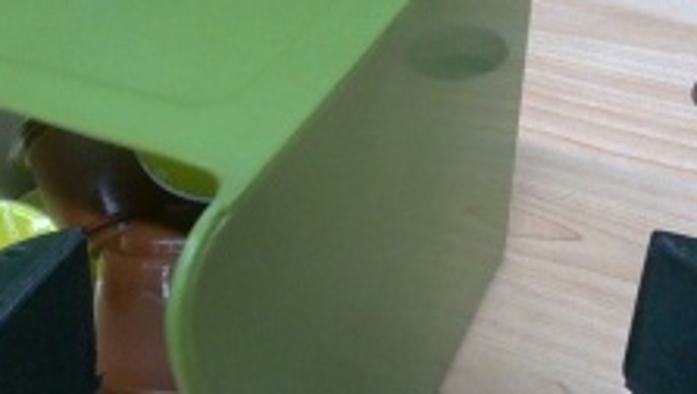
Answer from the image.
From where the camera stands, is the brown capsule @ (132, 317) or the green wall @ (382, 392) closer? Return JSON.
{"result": "brown capsule"}
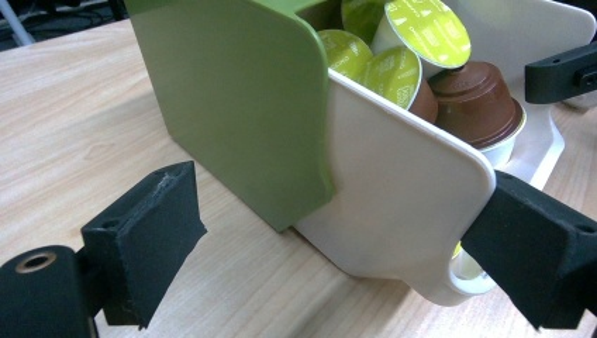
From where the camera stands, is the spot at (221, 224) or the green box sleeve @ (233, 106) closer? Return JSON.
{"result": "green box sleeve @ (233, 106)"}
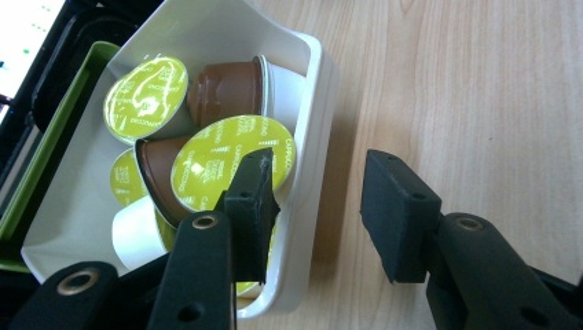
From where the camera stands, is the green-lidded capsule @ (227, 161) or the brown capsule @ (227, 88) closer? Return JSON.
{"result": "green-lidded capsule"}
